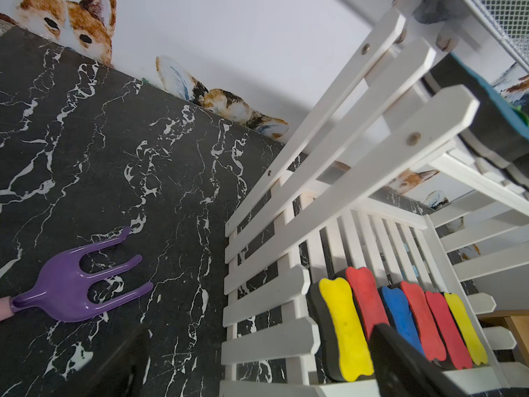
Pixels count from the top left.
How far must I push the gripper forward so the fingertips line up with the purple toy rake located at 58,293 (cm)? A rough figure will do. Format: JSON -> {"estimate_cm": 10}
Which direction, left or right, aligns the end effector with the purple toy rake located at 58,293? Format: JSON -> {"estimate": "left"}
